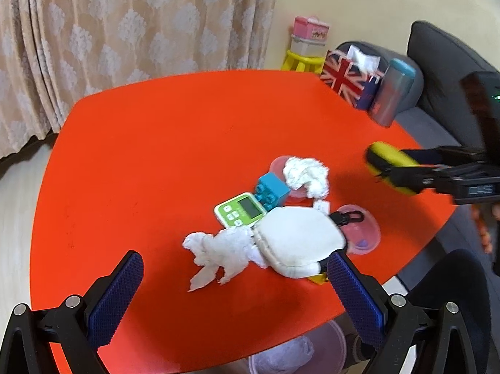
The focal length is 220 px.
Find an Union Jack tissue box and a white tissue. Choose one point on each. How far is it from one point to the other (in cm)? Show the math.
Union Jack tissue box: at (341, 73), depth ≈ 45.0 cm
White tissue: at (308, 173), depth ≈ 22.6 cm
Offset in the image plane ≈ 33.0 cm
Depth offset = 45.0 - 22.6 = 22.4 cm
Straight-line distance = √(offset in the image plane² + depth offset²) = √(33.0² + 22.4²) = 39.9 cm
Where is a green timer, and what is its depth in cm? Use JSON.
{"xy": [242, 210], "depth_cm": 23.6}
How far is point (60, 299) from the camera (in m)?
0.15
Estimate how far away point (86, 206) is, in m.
0.22
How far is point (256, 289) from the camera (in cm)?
19.0
